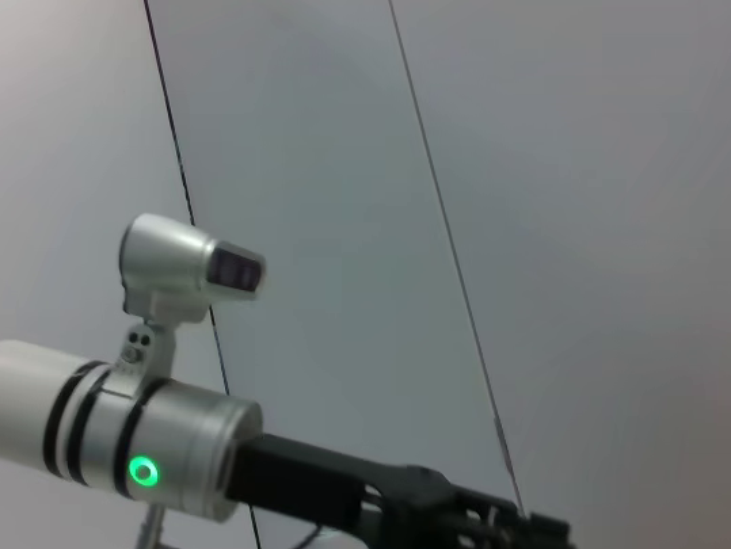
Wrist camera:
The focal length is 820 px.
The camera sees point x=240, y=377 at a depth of 101.5 cm.
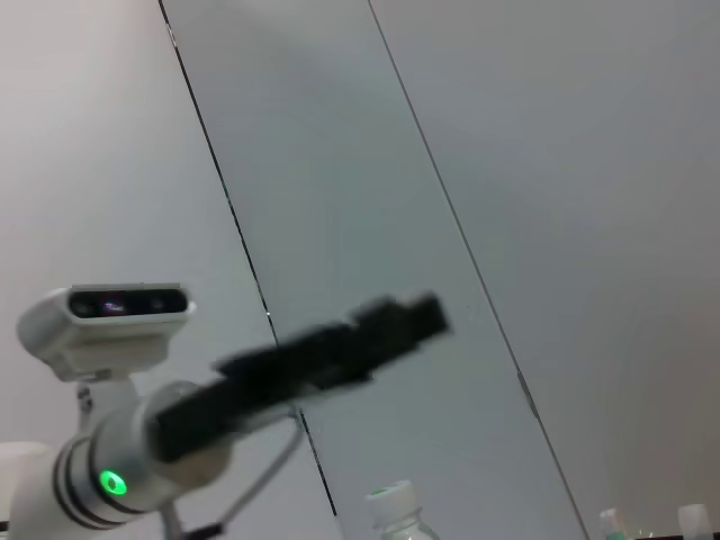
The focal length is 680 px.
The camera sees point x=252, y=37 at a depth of 98.4 cm.
